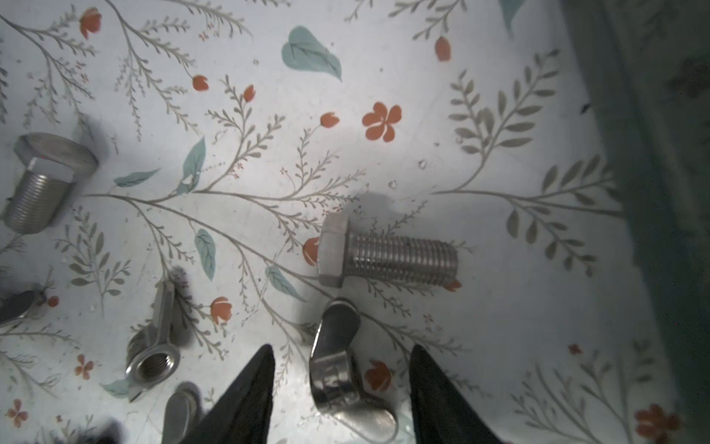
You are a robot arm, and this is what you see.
**Question:** From where the camera stands, is the floral-patterned tabletop seen at (519,288) or the surface at (439,380) closer?
**Answer:** surface at (439,380)

**Question:** From where the camera stands, is the surface at (516,412) or the surface at (280,35) closer?
**Answer:** surface at (516,412)

**Question:** Range to the silver metal wing nut seen at (338,368) in millimetres? Leave out the unit.
**Answer:** 94

**Question:** What's the camera depth reading for the silver hex-head bolt seen at (388,255) in millimetres? Leave out the unit.
**Answer:** 90

